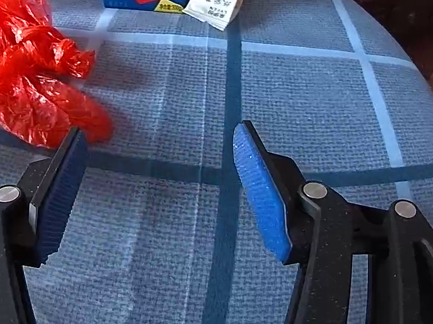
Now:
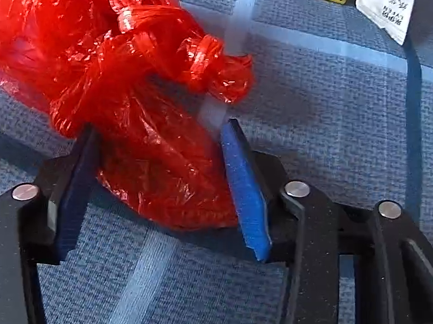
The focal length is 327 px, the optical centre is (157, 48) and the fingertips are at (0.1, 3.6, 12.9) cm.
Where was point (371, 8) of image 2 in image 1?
[198, 10]
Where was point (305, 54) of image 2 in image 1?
[142, 47]
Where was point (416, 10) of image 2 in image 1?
[250, 6]
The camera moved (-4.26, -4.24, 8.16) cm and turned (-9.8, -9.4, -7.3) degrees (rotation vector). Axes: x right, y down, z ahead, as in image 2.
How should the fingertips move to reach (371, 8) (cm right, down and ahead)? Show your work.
Same point in image 1: (198, 10)
Lens distortion: too large to triangulate
Depth by eye: about 15.8 cm
Right of the camera: about 12.3 cm
Down from the camera: about -2.3 cm
Offset = (right, down, depth) - fingertips = (12.3, -2.3, 15.8) - (0.1, 3.6, 12.9) = (12.2, -5.9, 2.9) cm
Between the fingers? no
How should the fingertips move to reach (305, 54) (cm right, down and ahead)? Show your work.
Same point in image 1: (142, 47)
Lens distortion: too large to triangulate
Depth by eye: about 14.9 cm
Right of the camera: about 7.3 cm
Down from the camera: about 0.3 cm
Offset = (right, down, depth) - fingertips = (7.3, 0.3, 14.9) - (0.1, 3.6, 12.9) = (7.2, -3.3, 2.0) cm
Between the fingers? no
